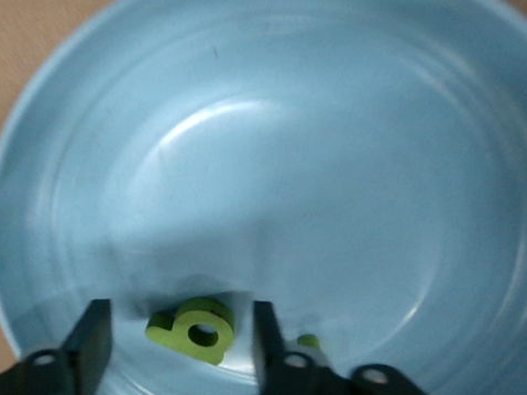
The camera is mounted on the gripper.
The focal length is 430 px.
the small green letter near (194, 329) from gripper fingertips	0.3 inches
